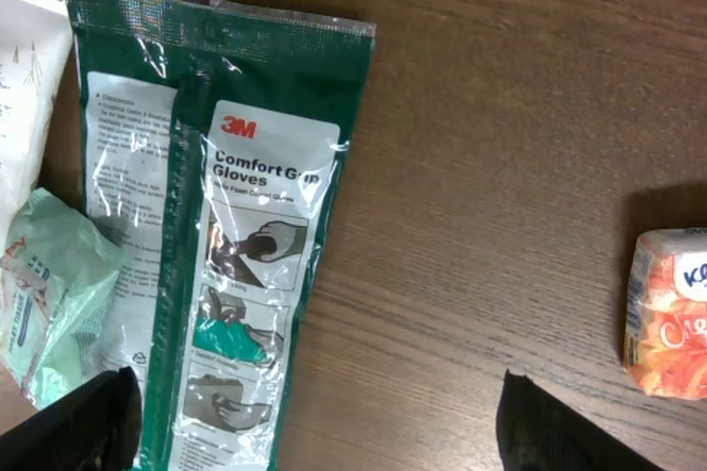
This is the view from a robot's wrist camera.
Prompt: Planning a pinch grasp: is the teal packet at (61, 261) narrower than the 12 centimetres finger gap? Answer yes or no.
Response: Yes

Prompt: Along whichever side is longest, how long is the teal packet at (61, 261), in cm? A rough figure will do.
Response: A ruler laid along the teal packet at (61, 261) would read about 10 centimetres.

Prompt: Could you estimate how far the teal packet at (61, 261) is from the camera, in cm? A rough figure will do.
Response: The teal packet at (61, 261) has a depth from the camera of 24 centimetres.

